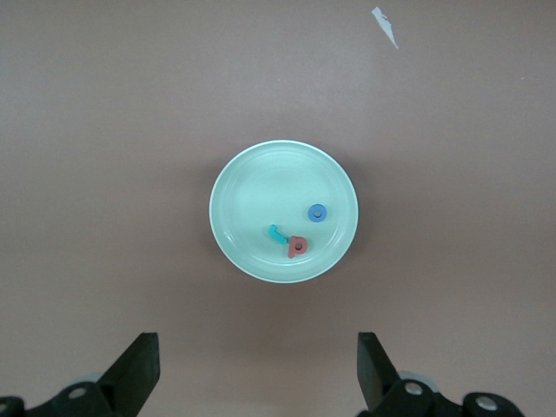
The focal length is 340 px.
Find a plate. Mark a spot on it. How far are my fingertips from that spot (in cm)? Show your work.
Where the fingertips would meet: at (259, 339), depth ≈ 16.4 cm
Plate: at (267, 188), depth ≈ 46.2 cm
Ahead = object depth - fingertip depth = 46.2 - 16.4 = 29.8 cm
Right of the fingertips ≈ -0.8 cm
Down from the fingertips ≈ -9.4 cm
Straight-line distance = √(ahead² + right² + down²) = √(29.8² + (-0.8)² + (-9.4)²) = 31.3 cm
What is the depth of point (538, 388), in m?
0.531
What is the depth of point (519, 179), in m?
0.446
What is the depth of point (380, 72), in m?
0.420
